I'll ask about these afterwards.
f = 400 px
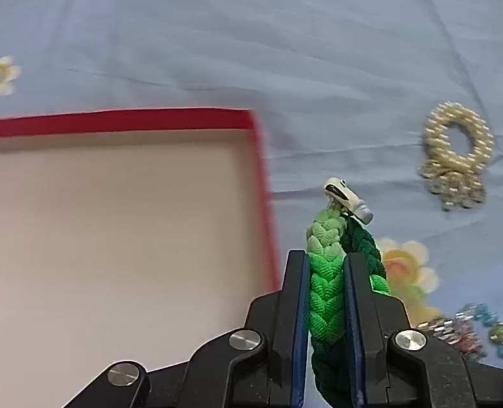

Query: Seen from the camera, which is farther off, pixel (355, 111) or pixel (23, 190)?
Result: pixel (355, 111)
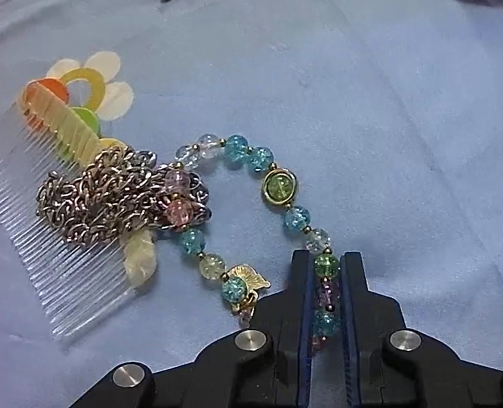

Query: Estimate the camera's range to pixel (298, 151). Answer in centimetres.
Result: 13.5 cm
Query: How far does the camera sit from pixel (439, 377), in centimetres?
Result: 6.5 cm
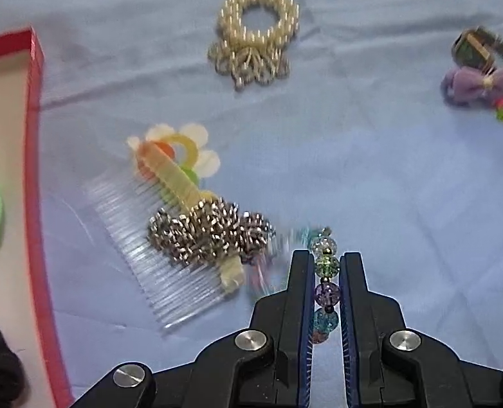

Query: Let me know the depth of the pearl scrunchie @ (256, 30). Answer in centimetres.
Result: 25.3 cm
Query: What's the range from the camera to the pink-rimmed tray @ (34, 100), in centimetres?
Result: 20.6 cm
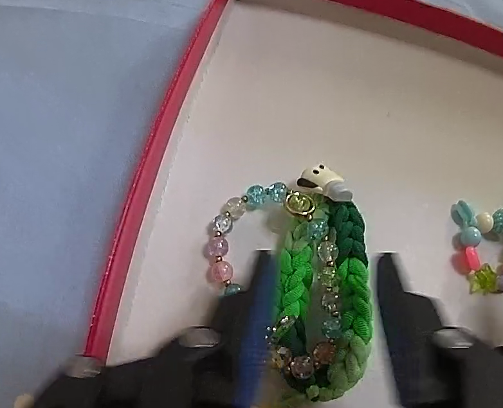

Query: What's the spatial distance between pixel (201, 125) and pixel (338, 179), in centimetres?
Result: 6.5 cm
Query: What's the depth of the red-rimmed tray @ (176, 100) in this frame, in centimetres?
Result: 15.5 cm
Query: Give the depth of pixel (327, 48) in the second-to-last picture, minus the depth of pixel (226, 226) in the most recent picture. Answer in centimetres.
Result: 9.5 cm
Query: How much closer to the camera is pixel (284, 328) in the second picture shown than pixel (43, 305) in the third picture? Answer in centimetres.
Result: 7.0 cm
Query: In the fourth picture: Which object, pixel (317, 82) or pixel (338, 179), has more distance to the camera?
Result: pixel (317, 82)
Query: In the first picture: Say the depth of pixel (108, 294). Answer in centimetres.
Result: 20.8 cm
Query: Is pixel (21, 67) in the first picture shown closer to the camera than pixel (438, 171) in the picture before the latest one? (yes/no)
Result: no
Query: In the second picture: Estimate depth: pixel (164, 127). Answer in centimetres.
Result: 13.9 cm
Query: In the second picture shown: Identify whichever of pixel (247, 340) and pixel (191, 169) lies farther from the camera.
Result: pixel (191, 169)
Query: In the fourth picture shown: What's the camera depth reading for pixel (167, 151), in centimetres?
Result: 15.9 cm
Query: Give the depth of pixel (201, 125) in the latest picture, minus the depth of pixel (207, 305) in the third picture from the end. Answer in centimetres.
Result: 5.2 cm
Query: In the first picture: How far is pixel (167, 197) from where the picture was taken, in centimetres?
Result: 23.8 cm
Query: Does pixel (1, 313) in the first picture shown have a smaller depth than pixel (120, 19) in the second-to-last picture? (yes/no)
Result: yes
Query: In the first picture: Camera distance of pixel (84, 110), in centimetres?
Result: 26.7 cm
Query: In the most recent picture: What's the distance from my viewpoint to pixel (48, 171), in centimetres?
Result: 16.2 cm
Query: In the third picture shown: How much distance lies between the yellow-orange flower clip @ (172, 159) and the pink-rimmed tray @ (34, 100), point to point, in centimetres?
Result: 9.6 cm
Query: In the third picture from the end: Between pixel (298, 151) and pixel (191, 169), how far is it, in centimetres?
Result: 3.7 cm
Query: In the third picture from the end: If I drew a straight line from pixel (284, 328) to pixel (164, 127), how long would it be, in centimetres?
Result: 8.4 cm
